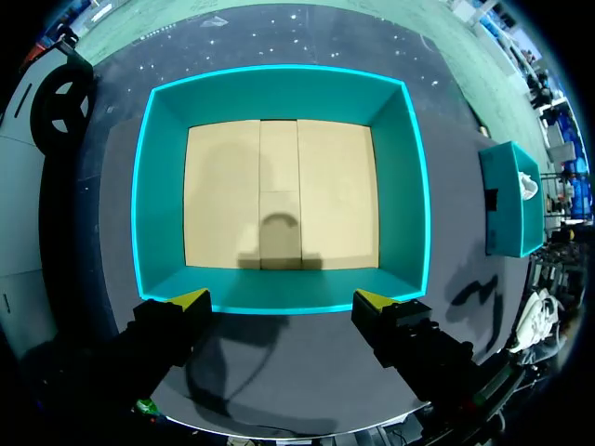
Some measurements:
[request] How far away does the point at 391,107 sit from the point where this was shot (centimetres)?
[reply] 23.8 cm
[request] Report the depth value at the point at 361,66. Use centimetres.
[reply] 32.1 cm
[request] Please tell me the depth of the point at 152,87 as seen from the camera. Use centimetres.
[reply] 30.8 cm
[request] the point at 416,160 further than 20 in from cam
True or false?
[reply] False
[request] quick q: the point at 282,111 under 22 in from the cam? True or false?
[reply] True
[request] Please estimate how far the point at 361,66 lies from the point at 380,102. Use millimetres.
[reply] 178 mm
